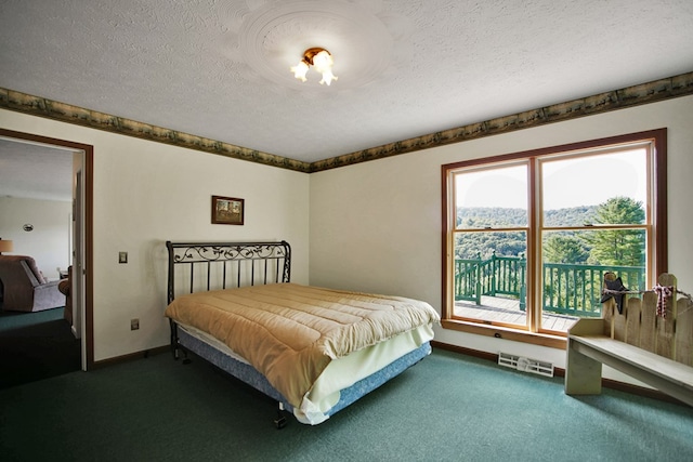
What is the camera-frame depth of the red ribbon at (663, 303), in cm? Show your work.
Opposite edges: (663, 285), (663, 317)
Actual span across the view ≈ 23.5 cm
Span in pixels = 317 - 285 = 32 px
Focal length ≈ 290 px
Depth = focal length × actual span / span in pixels = 290 × 23.5 / 32 = 213.0 cm
